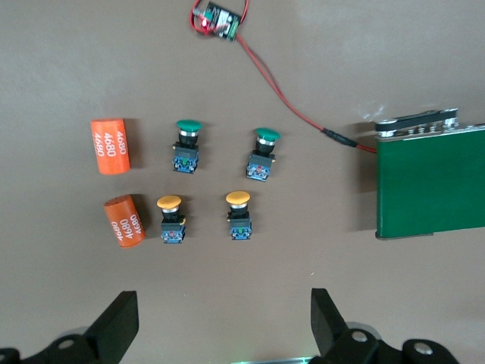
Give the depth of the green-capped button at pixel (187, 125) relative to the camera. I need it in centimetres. 43.7 cm
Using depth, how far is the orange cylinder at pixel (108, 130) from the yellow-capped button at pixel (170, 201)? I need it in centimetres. 14.3 cm
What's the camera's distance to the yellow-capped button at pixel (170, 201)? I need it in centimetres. 48.4 cm
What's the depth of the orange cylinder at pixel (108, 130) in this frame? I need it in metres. 0.430 m
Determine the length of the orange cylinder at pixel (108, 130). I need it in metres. 0.082 m
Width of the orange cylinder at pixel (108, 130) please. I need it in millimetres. 45 mm
